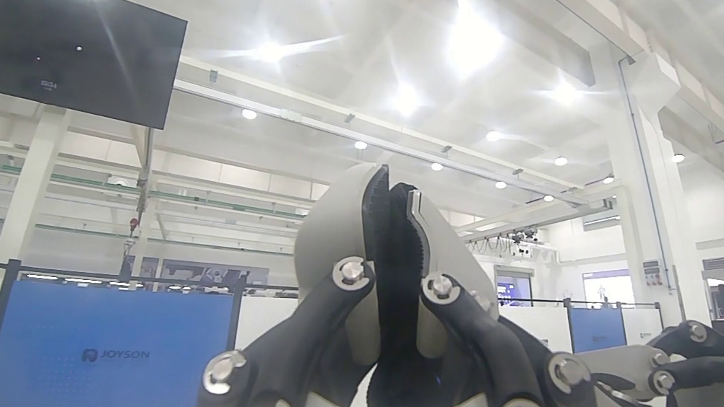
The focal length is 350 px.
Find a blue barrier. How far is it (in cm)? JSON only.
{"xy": [87, 359], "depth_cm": 218.2}
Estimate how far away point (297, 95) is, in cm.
417.5
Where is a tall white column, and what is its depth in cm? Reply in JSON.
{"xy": [652, 203], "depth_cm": 589.4}
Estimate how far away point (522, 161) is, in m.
7.42
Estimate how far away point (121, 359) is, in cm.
229.3
